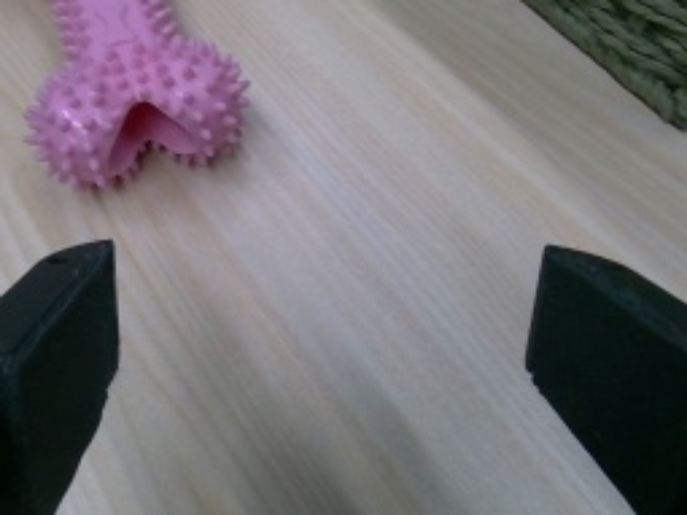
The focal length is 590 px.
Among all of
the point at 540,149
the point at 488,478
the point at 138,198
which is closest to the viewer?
the point at 488,478

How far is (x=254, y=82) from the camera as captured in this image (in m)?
0.179

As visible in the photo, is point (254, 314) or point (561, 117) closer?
point (254, 314)

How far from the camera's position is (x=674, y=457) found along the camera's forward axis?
0.242 ft

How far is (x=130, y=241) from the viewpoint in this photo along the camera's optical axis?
152mm

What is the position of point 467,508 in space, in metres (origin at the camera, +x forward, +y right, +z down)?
(0.135, 0.026, 0.055)

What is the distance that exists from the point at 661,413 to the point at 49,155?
0.134m

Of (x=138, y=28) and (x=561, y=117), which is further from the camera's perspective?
(x=561, y=117)

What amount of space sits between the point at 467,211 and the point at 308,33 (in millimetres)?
79

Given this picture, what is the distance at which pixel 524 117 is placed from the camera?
183 mm

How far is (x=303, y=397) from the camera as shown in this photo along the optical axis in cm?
14.0

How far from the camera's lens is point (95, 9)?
0.494 ft

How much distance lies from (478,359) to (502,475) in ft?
0.086

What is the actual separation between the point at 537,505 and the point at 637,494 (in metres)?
0.062

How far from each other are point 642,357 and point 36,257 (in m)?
0.137

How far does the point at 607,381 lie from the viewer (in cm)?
8.4

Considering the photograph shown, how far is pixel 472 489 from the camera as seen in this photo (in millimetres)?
137

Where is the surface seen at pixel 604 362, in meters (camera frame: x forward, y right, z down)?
(0.084, 0.035, 0.014)

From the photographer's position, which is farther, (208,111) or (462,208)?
(462,208)

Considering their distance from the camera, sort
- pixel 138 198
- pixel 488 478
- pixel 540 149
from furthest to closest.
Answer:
pixel 540 149 > pixel 138 198 > pixel 488 478

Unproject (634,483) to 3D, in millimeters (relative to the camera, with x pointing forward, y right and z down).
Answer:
(80, 36, 28)

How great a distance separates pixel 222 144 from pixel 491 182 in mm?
77

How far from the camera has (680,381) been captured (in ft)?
0.239
